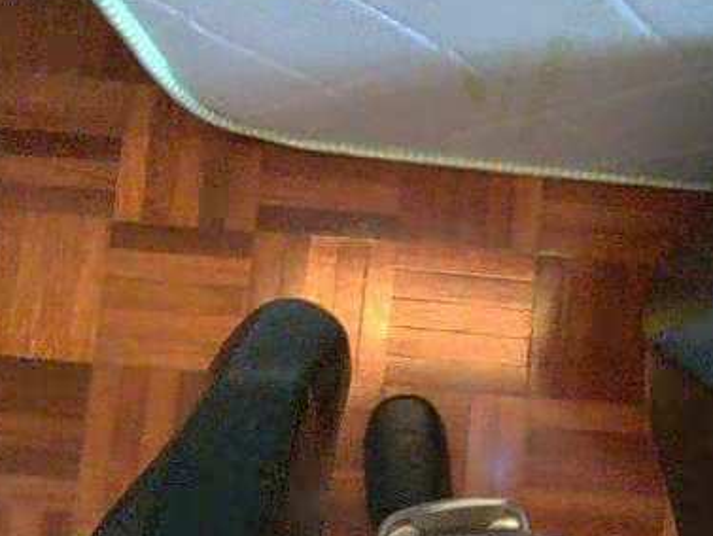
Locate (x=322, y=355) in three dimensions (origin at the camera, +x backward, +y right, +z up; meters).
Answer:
(-0.091, -0.004, -0.010)

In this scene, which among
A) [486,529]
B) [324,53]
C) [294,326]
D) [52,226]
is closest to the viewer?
[294,326]

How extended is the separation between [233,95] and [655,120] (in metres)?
0.296

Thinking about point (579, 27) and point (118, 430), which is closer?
point (579, 27)

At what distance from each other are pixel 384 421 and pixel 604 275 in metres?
0.224

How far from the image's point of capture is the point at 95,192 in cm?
68.3

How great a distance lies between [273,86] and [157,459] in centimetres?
48.7

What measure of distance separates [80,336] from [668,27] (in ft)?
1.697

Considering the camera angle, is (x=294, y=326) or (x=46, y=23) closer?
(x=294, y=326)

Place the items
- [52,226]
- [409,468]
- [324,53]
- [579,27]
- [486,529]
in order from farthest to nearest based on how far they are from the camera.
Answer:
[52,226] → [409,468] → [324,53] → [579,27] → [486,529]

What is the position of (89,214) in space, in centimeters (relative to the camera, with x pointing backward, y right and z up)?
(-68.1, -22.4, 4.4)

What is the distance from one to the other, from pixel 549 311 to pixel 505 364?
0.059 metres

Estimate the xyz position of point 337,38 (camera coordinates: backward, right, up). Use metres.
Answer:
(-0.449, -0.010, 0.130)

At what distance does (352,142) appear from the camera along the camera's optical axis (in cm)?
63.8

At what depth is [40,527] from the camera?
0.655 meters

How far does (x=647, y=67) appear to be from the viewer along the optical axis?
0.435 metres

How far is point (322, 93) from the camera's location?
21.09 inches

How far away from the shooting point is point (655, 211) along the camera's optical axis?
2.097ft

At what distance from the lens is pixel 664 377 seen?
94 mm

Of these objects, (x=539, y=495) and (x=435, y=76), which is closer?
(x=435, y=76)

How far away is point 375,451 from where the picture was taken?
0.608 metres

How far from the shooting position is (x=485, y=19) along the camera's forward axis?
0.406 meters

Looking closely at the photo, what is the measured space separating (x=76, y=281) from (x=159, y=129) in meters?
0.146
